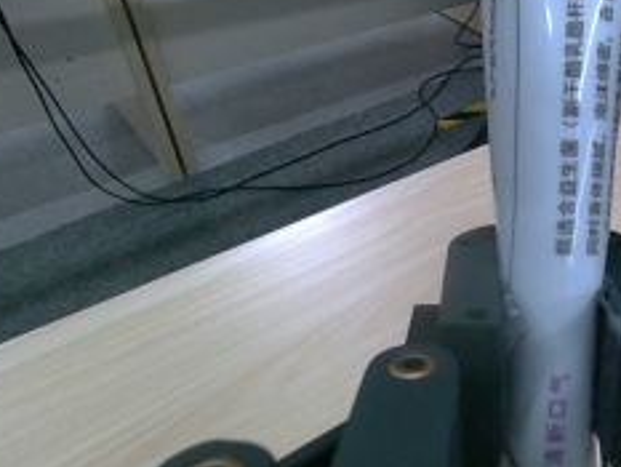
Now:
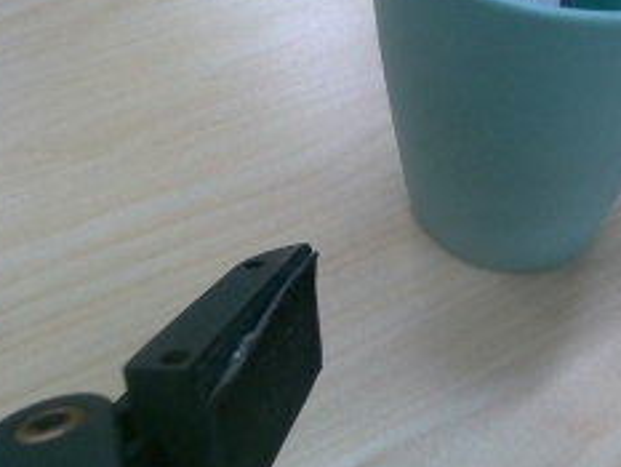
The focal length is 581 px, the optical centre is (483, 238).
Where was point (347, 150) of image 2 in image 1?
out of view
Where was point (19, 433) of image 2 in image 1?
on the gripper
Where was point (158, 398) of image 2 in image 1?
on the gripper
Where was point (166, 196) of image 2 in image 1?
out of view
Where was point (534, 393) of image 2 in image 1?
out of view
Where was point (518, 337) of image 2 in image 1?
out of view
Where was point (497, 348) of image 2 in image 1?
out of view
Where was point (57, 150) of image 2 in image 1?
out of view
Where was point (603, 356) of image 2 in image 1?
out of view
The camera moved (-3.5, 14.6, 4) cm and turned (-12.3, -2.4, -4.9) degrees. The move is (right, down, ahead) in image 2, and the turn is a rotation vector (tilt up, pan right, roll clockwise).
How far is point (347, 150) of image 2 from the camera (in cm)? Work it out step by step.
Same point in image 1: out of view, so can't triangulate
Depth by eye ≈ 21.0 cm
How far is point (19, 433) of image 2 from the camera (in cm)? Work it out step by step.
Same point in image 1: it moves with the camera, so can't triangulate
Depth by eye ≈ 6.0 cm
